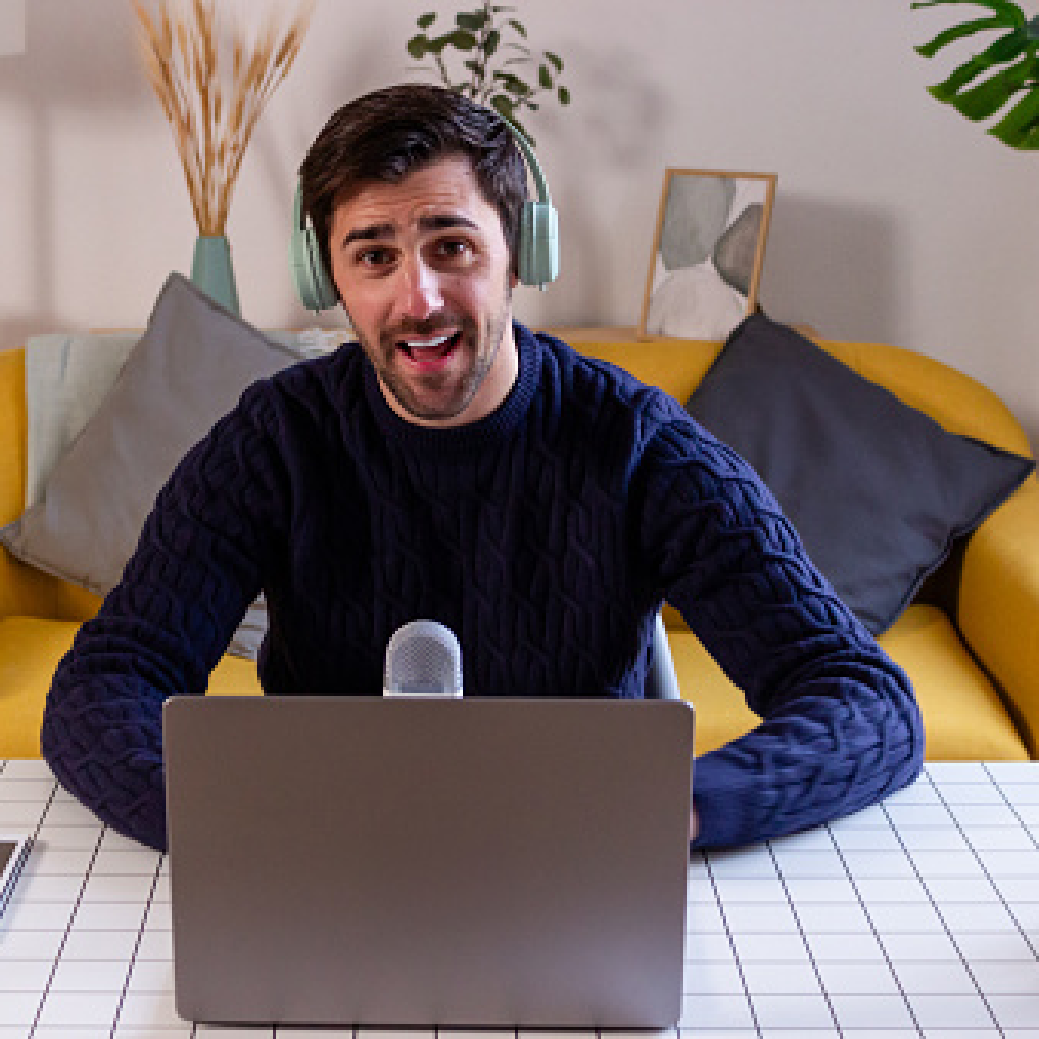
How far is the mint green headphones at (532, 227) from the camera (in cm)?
169.4
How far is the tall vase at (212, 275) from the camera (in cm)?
338.5
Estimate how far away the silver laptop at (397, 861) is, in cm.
117.5
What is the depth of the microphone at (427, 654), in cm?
118.9
